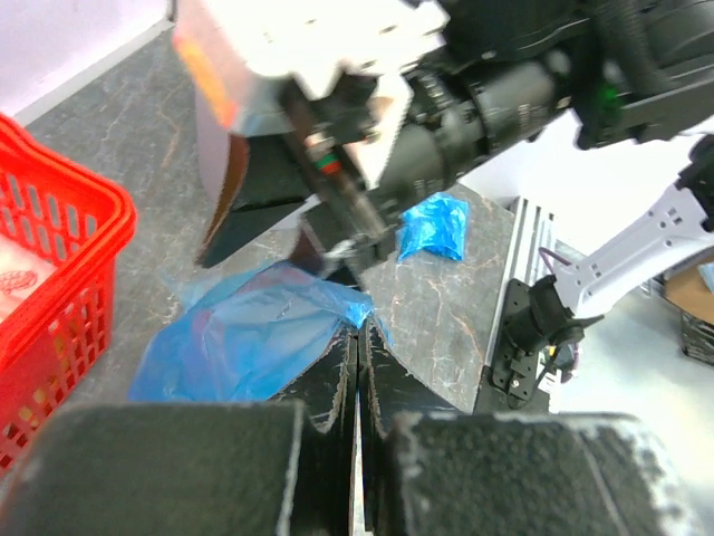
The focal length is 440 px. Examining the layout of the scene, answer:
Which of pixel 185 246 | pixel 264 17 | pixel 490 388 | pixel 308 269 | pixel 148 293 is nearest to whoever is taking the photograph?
pixel 264 17

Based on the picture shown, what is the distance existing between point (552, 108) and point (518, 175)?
0.666m

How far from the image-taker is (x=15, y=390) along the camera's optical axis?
302mm

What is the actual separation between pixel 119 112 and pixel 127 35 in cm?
17.6

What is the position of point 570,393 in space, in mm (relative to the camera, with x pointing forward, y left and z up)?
(664, -316, -190)

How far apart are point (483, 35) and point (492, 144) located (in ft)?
0.165

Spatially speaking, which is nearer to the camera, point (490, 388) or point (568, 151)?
point (490, 388)

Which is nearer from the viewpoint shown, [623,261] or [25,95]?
[623,261]

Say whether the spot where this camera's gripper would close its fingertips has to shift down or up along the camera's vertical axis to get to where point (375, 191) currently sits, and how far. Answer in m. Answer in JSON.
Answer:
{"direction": "up", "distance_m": 0.049}

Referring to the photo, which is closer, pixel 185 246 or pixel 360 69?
pixel 360 69

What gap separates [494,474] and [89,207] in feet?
1.168

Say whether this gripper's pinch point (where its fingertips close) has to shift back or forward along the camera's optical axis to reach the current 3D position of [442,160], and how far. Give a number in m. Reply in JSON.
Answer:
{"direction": "forward", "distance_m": 0.042}

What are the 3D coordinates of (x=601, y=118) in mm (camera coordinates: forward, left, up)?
(193, -106, 67)

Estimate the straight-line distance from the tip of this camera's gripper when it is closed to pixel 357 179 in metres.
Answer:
0.054

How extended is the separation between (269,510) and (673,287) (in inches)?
40.22

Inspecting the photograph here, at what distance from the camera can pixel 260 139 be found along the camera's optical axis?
184 mm

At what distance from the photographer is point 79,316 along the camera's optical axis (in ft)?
1.121

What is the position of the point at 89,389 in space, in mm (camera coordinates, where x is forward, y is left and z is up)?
(449, 284, -124)

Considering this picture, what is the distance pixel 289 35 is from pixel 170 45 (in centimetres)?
77.6

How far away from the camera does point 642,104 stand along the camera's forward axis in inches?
7.09

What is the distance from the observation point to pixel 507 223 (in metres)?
0.806

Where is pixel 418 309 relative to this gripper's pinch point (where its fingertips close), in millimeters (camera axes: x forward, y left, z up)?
(493, -83, -40)

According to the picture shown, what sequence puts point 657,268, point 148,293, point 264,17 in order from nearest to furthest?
point 264,17 → point 657,268 → point 148,293

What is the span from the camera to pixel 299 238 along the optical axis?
18.2 cm

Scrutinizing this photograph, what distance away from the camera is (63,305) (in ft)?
0.876

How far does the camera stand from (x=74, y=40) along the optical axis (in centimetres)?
61.9

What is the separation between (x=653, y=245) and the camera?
44.4cm
